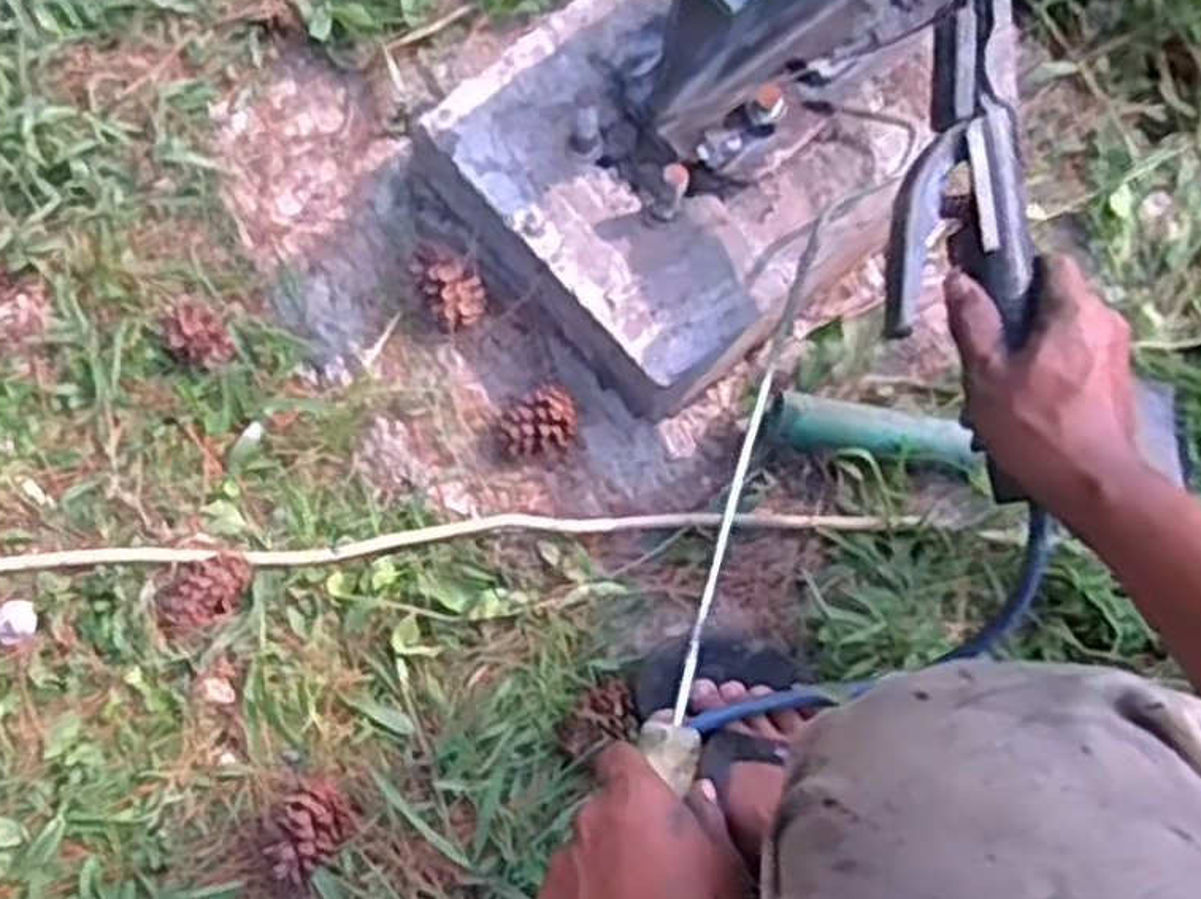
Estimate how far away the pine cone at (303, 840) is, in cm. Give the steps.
Endpoints: (268, 869), (348, 801)
True size ≈ 6.4 cm
Size in the image = √((348 − 268)² + (869 − 801)²) = 105 px
Focal length ≈ 1140 px
Depth = focal length × true size ÷ size in the image = 1140 × 6.4 ÷ 105 = 69.5 cm
